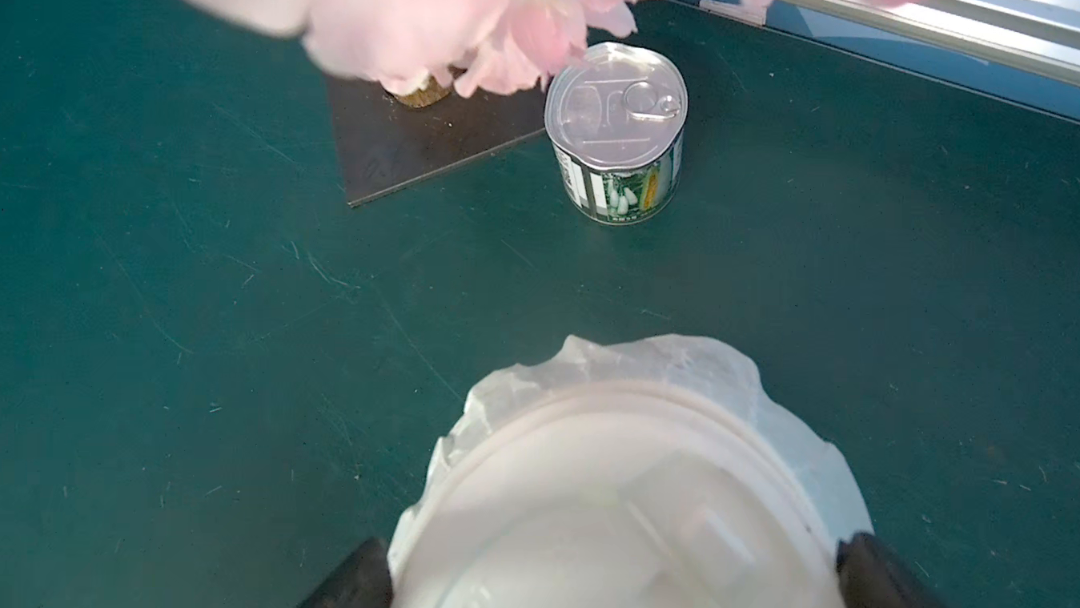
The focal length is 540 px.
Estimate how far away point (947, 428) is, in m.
0.282
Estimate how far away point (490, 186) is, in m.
0.354
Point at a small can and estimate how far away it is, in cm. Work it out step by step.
Pixel: (616, 103)
Edge pixels: (545, 125), (682, 141)
Size in pixels = √((682 − 545)² + (141 − 125)²) = 138 px
Real size ≈ 7.4 cm
Depth = focal length × real size / size in pixels = 540 × 7.4 / 138 = 29.0 cm
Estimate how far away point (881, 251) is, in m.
0.319
